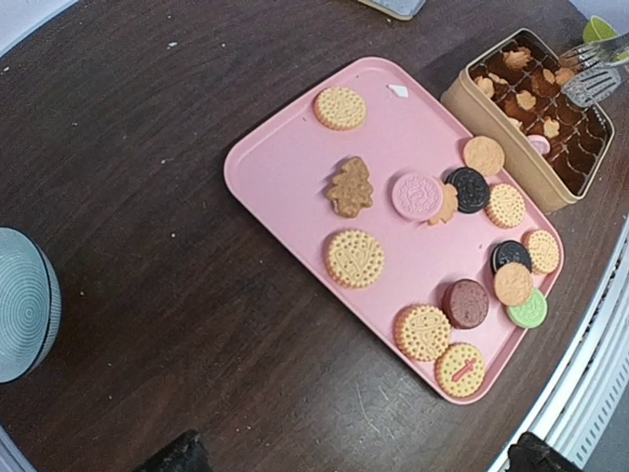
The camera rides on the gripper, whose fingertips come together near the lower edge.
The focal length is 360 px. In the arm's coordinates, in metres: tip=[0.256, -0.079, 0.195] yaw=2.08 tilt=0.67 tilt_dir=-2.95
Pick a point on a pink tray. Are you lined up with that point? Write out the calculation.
Pink tray: at (279, 170)
Going straight down, the gripper lands at: (300, 386)
Gap right in the image ≈ -0.024 m
Gap up in the image ≈ 0.176 m
Image right, in the arm's axes = (cos(yaw), sin(yaw)) = (cos(2.08), sin(2.08)) = (-0.487, 0.873)
Image up, in the arm's axes = (-sin(yaw), cos(yaw)) = (-0.873, -0.487)
Move = gap right × image right + gap up × image up = -0.024 × (-0.487, 0.873) + 0.176 × (-0.873, -0.487) = (-0.142, -0.107) m
Target = tip + move = (0.256, -0.079) + (-0.142, -0.107) = (0.114, -0.186) m
Distance to move = √((-0.142)² + (-0.107)²) = 0.178 m
Lined up (within 0.02 m)? 0.178 ≥ 0.02, so no
